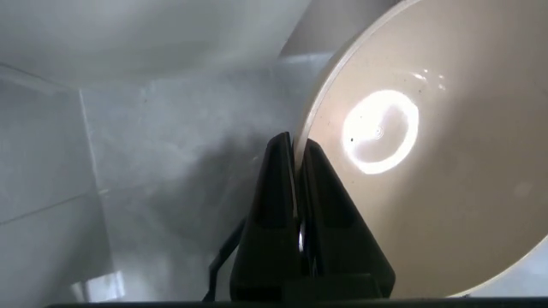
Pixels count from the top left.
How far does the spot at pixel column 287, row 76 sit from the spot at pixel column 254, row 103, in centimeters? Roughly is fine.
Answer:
10 cm
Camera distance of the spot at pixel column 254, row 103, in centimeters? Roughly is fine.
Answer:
About 68 cm.
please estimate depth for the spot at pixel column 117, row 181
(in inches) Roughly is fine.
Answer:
That's 25 in.
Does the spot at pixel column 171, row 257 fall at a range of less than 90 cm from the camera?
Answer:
Yes
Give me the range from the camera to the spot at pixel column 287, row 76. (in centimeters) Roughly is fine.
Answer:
69 cm, roughly.
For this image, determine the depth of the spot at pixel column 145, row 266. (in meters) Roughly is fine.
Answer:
Depth: 0.66 m.
